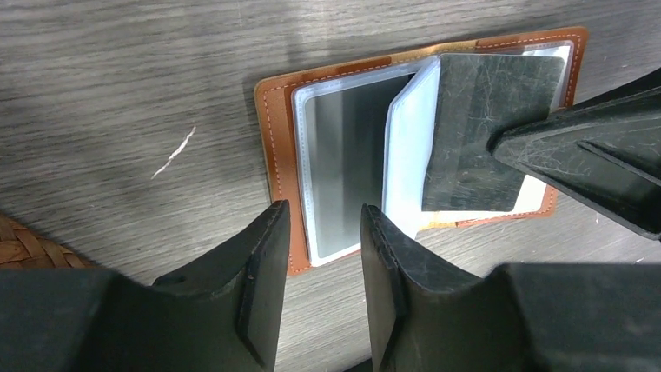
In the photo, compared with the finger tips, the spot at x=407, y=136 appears higher.
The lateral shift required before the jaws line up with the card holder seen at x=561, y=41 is 114 mm right.
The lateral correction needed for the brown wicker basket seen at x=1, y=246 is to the left.
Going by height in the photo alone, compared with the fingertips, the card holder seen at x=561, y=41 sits higher.
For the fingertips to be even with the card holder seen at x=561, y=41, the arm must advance 76 mm.
